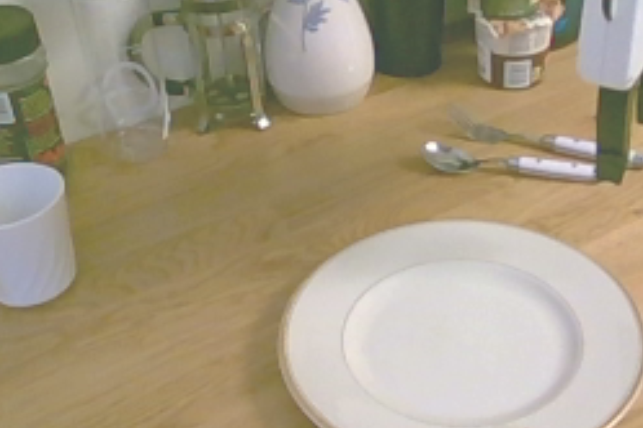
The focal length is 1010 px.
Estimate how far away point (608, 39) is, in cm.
61.8
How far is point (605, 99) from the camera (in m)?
0.688
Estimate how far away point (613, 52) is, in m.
0.621
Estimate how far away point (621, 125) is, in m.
0.697
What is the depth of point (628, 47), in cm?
61.6
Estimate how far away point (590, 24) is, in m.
0.620
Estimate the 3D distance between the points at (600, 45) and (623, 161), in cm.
12.2
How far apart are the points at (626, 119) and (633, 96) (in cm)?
1.6
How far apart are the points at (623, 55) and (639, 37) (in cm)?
1.8
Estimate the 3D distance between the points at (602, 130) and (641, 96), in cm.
9.6
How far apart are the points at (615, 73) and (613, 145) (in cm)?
9.6
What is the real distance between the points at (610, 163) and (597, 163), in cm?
1.0
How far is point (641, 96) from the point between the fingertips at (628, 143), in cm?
4.5
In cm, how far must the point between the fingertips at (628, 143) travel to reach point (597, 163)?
4.9
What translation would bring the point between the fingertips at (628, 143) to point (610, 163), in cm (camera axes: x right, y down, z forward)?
-2.2, 1.8, -4.1
